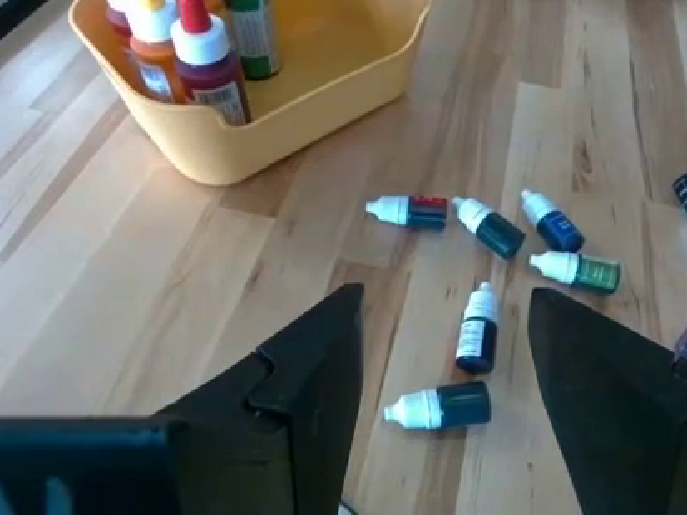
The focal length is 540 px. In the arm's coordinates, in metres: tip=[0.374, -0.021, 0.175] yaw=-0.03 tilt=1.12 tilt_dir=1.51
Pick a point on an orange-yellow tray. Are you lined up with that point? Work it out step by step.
Orange-yellow tray: at (308, 75)
Spot straight below the gripper: below the image
Error right in the image: about -0.079 m
Error up in the image: about 0.310 m
Image right, in the arm's axes = (cos(yaw), sin(yaw)) = (cos(-0.03), sin(-0.03)) = (1.000, -0.030)
Image up, in the arm's axes = (-sin(yaw), cos(yaw)) = (0.030, 1.000)
Move = error right * image right + error up * image up = -0.079 * (1.000, -0.030) + 0.310 * (0.030, 1.000) = (-0.070, 0.312) m
Target = tip + move = (0.374, -0.021) + (-0.070, 0.312) = (0.304, 0.291) m
Distance to move = sqrt((-0.070)^2 + 0.312^2) = 0.320 m
Lined up (within 0.02 m)? 0.320 >= 0.02, so no
